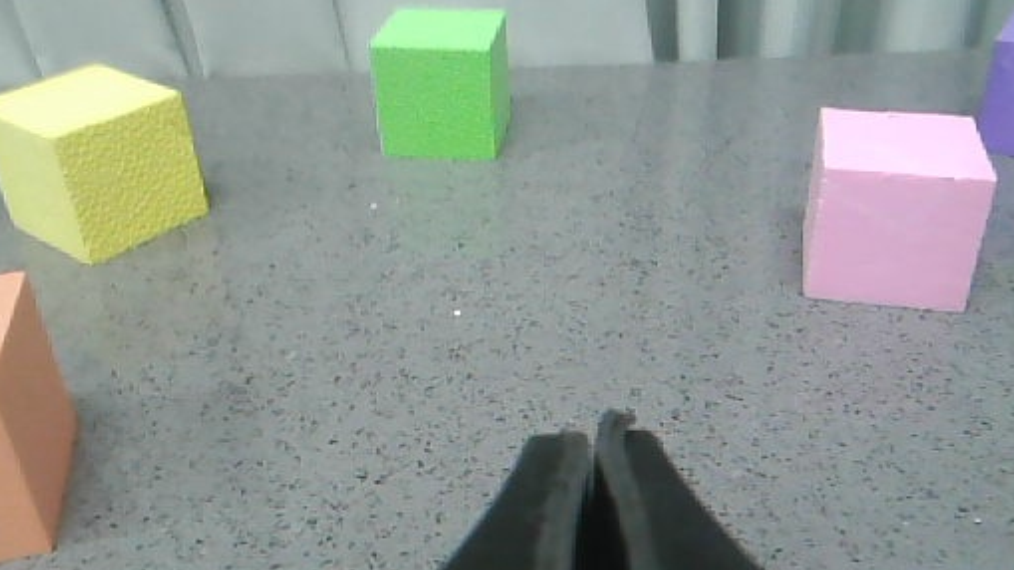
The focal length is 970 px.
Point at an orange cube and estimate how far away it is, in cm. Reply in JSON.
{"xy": [14, 423], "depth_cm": 27.0}
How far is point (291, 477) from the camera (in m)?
0.310
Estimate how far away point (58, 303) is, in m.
0.396
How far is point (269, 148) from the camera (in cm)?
52.1
